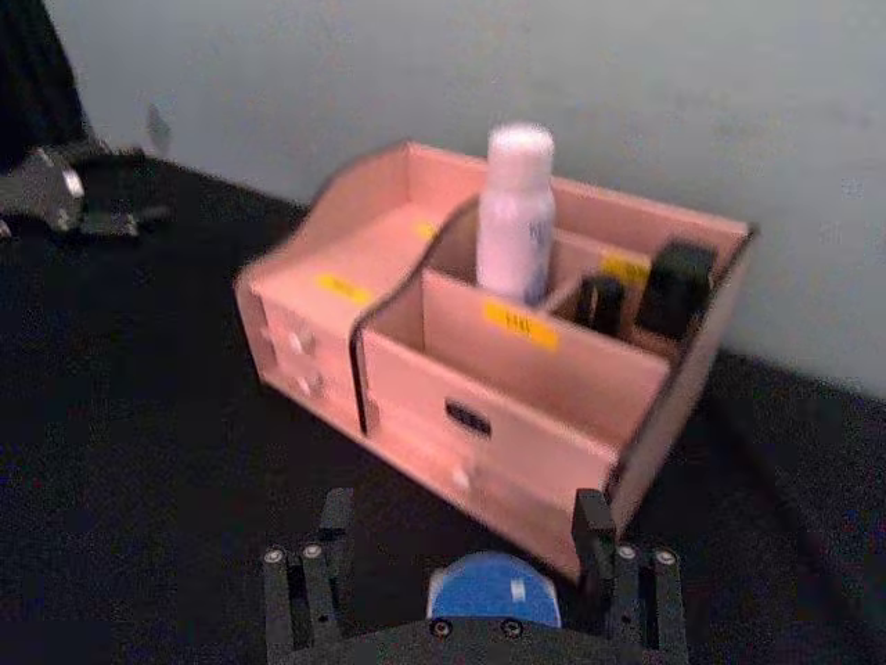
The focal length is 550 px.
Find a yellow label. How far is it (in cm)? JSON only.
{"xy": [500, 315], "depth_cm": 32.2}
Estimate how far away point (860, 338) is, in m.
0.40
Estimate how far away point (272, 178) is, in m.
0.71
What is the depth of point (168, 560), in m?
0.30
